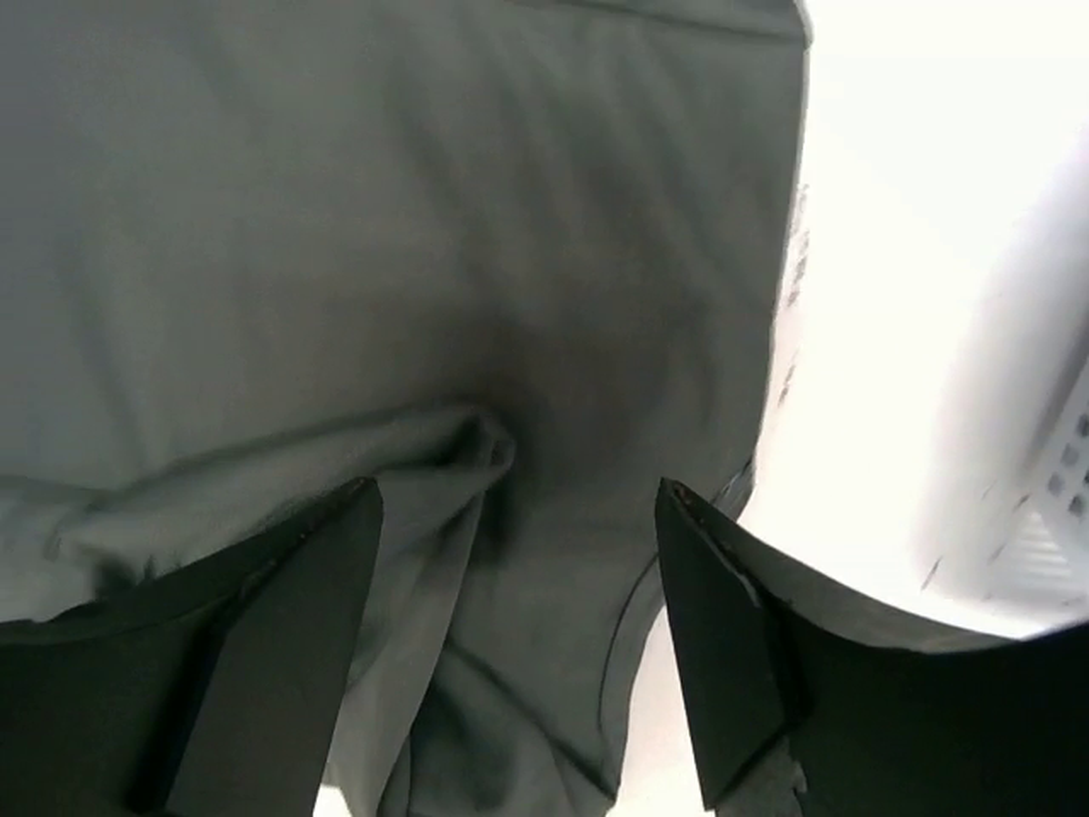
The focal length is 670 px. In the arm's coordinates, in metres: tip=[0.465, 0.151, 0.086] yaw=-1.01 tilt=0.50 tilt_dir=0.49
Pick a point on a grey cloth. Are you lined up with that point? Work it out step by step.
Grey cloth: pixel (451, 251)
Going straight down, the gripper lands at: (518, 386)
Error right in the picture ≈ -0.019 m
Error up in the picture ≈ 0.043 m
Picture right, in the arm's axes = (cos(yaw), sin(yaw)) = (cos(-1.01), sin(-1.01)) = (0.532, -0.847)
Picture up, in the arm's axes = (-sin(yaw), cos(yaw)) = (0.847, 0.532)
Move = error right * picture right + error up * picture up = -0.019 * (0.532, -0.847) + 0.043 * (0.847, 0.532) = (0.026, 0.039) m
Goal = tip + move = (0.465, 0.151) + (0.026, 0.039) = (0.491, 0.190) m
Distance to move = sqrt(0.026^2 + 0.039^2) = 0.047 m
Lined up (within 0.02 m)? 0.047 >= 0.02, so no
